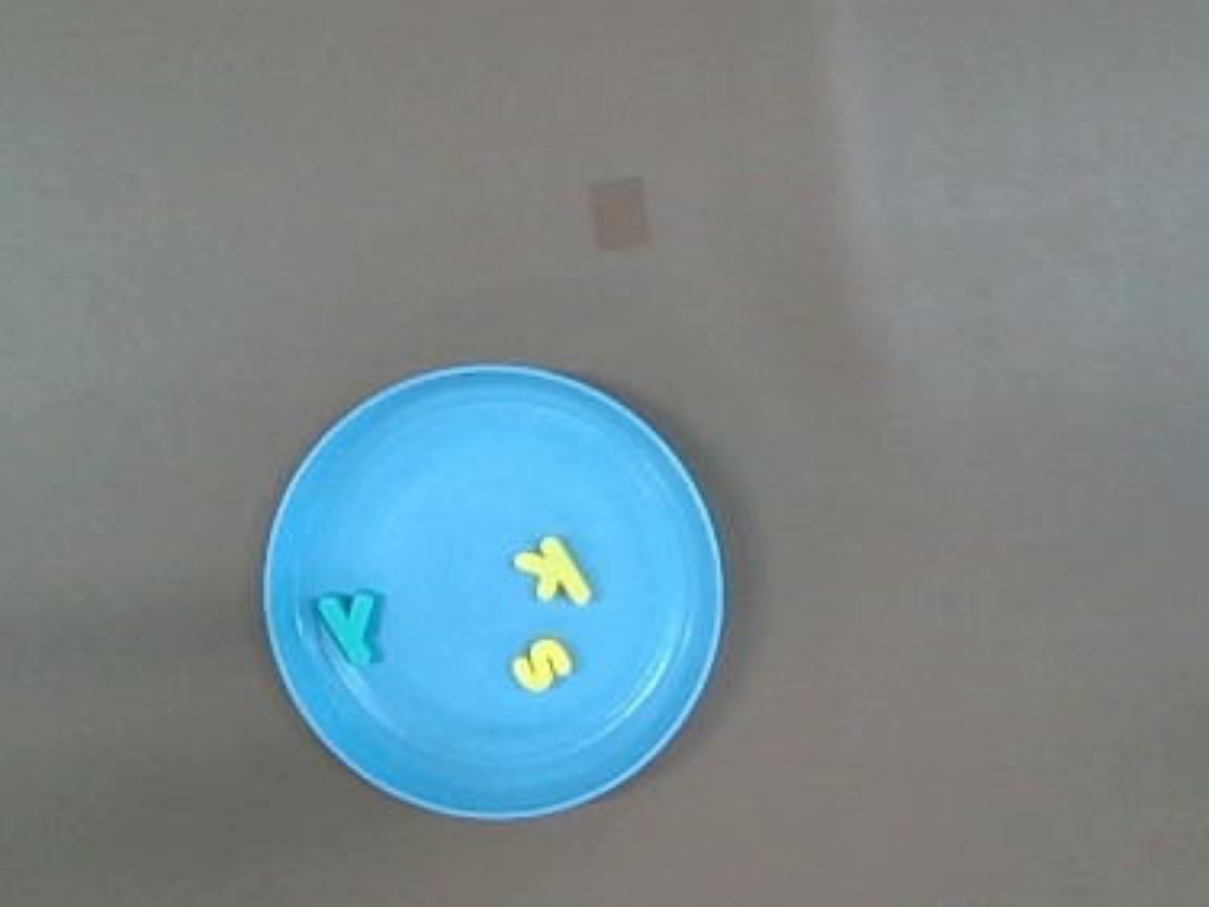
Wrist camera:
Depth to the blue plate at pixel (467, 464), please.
55.2 cm
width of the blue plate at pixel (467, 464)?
19.8 cm
